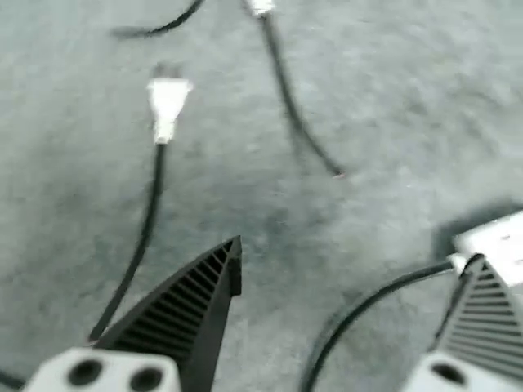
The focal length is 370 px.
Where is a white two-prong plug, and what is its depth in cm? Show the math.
Location: (167, 102)
Endpoints: (169, 78), (169, 140)
Span in the image = 140 - 78 = 62 px
Physical span ≈ 4.3 cm
Distance = focal length × physical span / span in the image = 370 × 4.3 / 62 = 25.7 cm
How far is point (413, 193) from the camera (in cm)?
20.7
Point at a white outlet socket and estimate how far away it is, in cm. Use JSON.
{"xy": [498, 242], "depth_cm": 18.0}
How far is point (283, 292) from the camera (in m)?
0.21
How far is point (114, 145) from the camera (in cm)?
24.5
